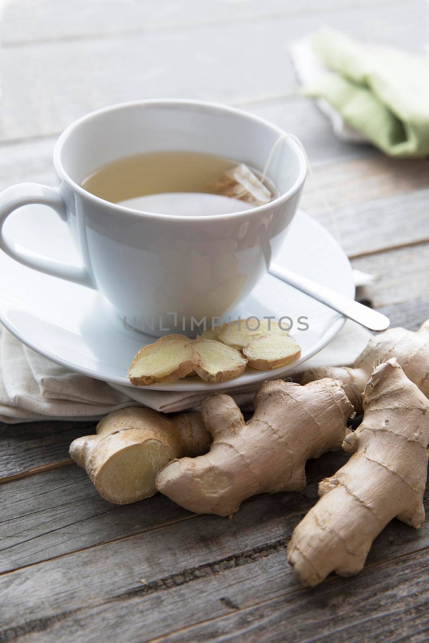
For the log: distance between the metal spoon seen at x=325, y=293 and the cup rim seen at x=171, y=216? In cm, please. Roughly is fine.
8 centimetres
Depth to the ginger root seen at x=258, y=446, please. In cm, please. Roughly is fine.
Maybe 33 centimetres.
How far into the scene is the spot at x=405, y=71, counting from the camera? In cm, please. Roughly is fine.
Around 54 centimetres.
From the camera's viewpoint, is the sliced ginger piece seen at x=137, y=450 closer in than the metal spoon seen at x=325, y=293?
yes
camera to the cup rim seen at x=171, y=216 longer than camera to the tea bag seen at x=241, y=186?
no
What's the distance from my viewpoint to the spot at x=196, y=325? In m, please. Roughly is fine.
Estimated at 0.38 metres.
